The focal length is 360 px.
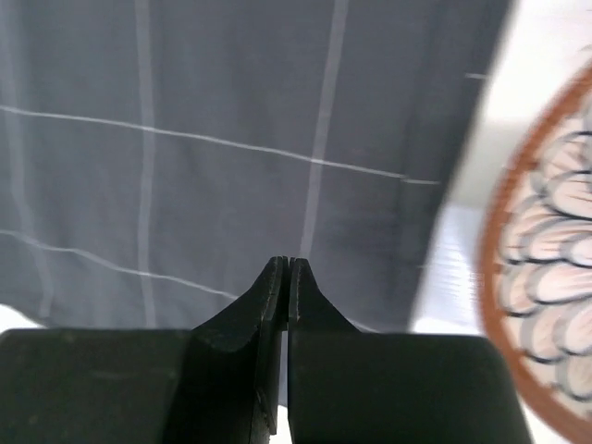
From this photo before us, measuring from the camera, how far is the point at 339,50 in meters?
0.153

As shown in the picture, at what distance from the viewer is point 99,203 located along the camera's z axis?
0.221m

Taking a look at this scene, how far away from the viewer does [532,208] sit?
149 millimetres

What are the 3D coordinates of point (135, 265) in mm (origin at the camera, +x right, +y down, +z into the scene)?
(-107, 29, 228)

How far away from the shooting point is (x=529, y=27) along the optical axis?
131mm

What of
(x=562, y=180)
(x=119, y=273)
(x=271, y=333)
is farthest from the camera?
(x=119, y=273)

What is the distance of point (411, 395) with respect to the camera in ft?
0.098

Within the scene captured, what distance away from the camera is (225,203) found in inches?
7.79

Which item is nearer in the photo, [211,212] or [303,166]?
[303,166]

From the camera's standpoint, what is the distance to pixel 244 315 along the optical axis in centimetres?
8.6

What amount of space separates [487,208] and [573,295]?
0.189 feet

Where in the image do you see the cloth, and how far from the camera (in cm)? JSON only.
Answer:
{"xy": [213, 92], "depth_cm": 17.7}

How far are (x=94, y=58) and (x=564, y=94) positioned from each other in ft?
0.714

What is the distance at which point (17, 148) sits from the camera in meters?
0.225

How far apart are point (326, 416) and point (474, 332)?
178mm

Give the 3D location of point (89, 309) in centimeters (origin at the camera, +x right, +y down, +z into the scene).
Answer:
(-15.3, 6.4, 25.6)

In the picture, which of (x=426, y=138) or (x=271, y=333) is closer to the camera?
(x=271, y=333)

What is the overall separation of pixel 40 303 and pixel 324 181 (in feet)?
0.823
